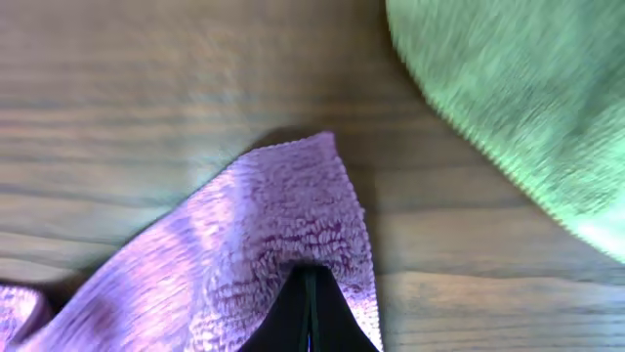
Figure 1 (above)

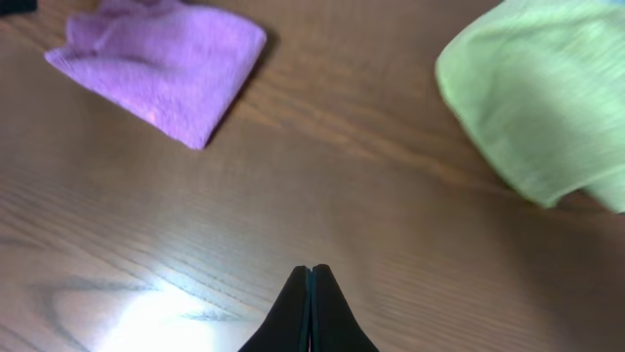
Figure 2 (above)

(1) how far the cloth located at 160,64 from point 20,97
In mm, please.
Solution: approximately 165 mm
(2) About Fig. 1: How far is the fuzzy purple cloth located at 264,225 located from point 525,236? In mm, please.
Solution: approximately 100 mm
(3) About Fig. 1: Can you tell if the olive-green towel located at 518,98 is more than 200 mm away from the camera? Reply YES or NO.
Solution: NO
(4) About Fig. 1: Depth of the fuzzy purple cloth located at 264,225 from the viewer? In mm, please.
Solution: approximately 114 mm
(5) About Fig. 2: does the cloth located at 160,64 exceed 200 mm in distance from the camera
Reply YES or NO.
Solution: YES
